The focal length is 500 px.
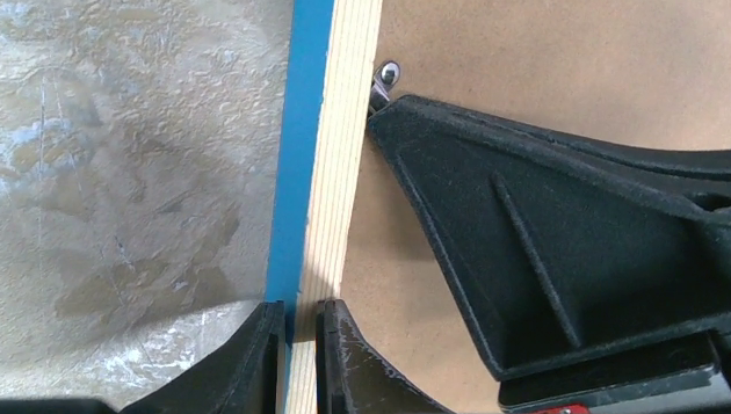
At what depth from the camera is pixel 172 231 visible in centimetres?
13.3

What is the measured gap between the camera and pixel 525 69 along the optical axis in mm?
189

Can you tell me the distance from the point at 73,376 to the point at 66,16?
3.62 inches

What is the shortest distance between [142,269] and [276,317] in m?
0.04

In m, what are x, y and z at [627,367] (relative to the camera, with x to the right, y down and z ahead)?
(0.060, 0.037, 0.117)

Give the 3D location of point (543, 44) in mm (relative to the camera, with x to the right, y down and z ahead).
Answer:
(65, -60, 191)

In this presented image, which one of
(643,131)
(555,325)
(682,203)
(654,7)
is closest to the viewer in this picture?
(682,203)

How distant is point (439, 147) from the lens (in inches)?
5.35

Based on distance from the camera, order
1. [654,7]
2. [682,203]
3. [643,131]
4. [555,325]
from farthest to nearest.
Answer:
[643,131], [654,7], [555,325], [682,203]

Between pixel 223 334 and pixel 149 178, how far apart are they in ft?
0.18

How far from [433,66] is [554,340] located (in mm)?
90

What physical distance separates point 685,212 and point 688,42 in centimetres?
18.7

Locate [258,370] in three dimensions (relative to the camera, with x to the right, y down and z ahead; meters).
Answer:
(-0.020, 0.030, 0.089)

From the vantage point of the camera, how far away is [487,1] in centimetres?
16.9

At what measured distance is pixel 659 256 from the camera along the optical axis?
12.0 centimetres

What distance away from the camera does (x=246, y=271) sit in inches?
5.91

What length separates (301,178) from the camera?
0.466 feet

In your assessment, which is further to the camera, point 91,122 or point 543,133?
point 543,133

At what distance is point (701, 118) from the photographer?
0.29 m

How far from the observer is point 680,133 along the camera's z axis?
279 mm

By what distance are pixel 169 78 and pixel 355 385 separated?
0.09 meters

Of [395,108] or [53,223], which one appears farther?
[395,108]
